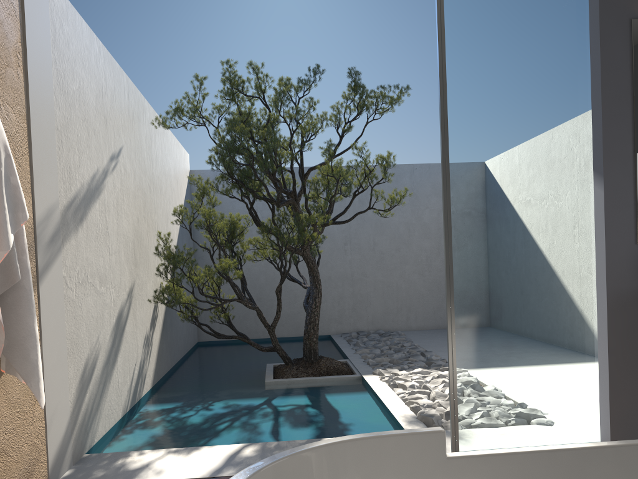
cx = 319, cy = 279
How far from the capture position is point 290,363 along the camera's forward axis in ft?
19.9

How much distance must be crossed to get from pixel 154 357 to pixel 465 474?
474 cm

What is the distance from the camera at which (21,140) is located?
288 centimetres

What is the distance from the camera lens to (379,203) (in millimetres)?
9063

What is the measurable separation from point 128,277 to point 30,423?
2152 millimetres

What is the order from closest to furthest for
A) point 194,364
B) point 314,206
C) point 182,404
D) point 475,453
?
1. point 475,453
2. point 182,404
3. point 314,206
4. point 194,364

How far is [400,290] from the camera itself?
9132 millimetres

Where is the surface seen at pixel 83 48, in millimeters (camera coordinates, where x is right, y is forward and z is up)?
(-1678, 3921, 1643)

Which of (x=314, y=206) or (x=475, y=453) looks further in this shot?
(x=314, y=206)

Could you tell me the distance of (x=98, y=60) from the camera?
14.0 ft

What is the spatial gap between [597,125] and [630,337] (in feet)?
4.03

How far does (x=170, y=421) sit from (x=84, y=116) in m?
2.41

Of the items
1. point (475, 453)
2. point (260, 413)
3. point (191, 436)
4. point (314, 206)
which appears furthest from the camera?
point (314, 206)

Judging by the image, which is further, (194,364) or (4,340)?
(194,364)

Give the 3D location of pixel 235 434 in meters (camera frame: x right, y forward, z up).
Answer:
(-0.62, 4.06, -1.14)

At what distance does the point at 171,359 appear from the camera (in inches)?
260

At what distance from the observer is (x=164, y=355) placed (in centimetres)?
622

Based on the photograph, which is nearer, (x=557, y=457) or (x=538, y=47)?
(x=557, y=457)

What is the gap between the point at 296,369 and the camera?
594 cm

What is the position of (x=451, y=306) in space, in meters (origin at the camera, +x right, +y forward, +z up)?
(0.77, 3.19, -0.16)

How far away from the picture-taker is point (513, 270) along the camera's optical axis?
3222 millimetres

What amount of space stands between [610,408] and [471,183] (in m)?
1.52

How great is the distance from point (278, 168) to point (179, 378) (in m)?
2.76
